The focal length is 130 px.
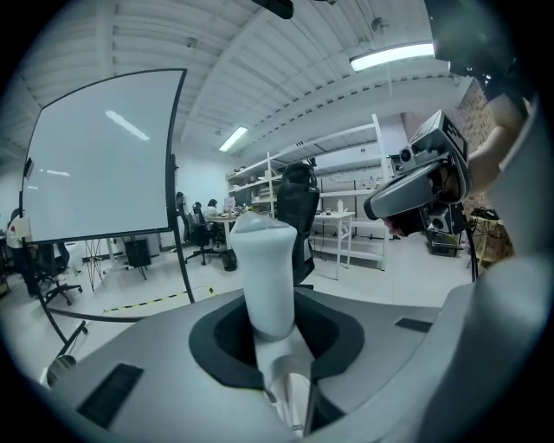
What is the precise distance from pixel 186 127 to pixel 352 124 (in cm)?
351.8

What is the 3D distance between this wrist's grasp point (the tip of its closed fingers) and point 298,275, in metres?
0.845

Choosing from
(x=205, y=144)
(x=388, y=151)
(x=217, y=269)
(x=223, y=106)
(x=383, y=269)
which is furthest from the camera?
(x=388, y=151)

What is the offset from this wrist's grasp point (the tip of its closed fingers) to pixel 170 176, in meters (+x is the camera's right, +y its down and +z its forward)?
(-0.438, -0.222, 0.351)

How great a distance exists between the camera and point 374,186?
162.9 centimetres

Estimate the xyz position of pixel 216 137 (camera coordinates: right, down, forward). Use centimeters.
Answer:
(-148.4, -211.0, 304.0)

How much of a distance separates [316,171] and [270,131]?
203.0 cm

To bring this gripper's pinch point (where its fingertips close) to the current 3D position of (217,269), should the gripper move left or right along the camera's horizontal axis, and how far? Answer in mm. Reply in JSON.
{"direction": "left", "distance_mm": 835}

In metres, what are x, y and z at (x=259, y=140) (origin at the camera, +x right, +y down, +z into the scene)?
(-0.380, -2.186, 3.478)

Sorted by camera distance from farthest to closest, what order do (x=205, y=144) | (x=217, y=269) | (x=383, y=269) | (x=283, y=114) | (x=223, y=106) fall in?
(x=205, y=144) > (x=283, y=114) > (x=223, y=106) > (x=217, y=269) > (x=383, y=269)

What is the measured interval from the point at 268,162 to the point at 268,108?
3.800ft

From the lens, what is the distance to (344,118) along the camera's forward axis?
6.497 ft

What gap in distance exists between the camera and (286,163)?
2.859m

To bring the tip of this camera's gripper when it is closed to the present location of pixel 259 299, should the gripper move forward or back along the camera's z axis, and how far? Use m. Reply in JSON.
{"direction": "back", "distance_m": 0.039}

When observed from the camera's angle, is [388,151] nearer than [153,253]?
No

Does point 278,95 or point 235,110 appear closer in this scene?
point 278,95

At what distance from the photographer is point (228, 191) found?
12.481 ft

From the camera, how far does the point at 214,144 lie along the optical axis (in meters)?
3.393

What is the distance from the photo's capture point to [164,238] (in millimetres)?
2546

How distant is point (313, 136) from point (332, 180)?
4.026 feet

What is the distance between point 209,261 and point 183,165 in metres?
2.526

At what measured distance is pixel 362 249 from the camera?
167.7 cm

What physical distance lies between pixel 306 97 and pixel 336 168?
1.509m

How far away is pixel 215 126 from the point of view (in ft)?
8.503

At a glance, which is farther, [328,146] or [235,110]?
[235,110]

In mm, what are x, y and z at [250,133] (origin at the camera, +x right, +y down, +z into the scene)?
(-565, -2139, 3050)

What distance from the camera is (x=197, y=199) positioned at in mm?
3189
